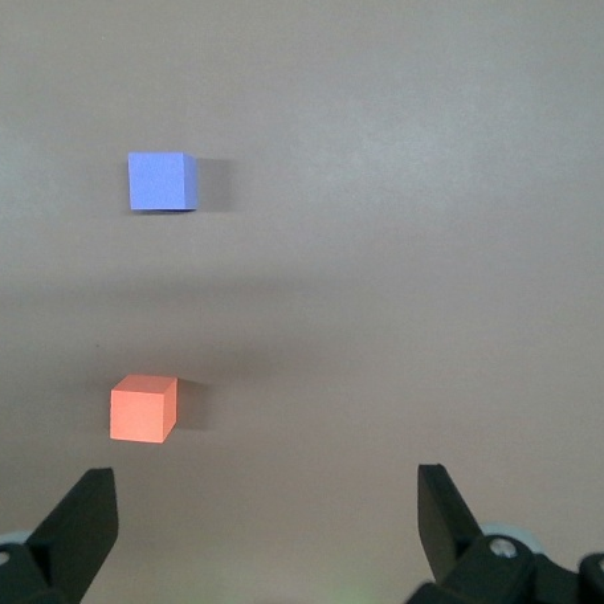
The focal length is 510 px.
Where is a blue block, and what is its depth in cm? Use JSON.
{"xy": [163, 176], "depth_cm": 54.6}
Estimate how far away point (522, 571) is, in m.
0.097
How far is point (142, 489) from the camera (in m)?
0.670
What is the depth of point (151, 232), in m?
0.616
